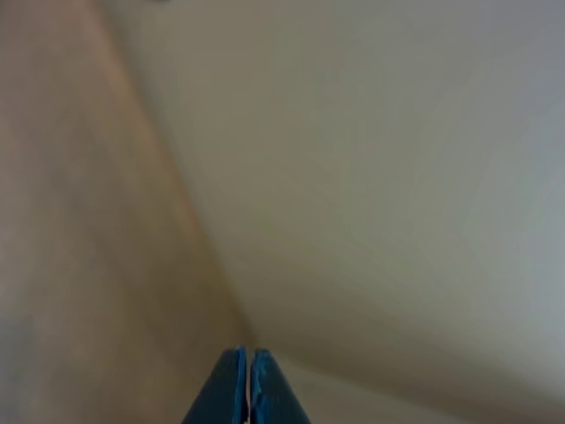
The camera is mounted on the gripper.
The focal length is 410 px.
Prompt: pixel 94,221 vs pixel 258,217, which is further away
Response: Pixel 258,217

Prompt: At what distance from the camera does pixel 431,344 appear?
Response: Approx. 490 mm

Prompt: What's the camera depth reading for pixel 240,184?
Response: Approx. 375 mm

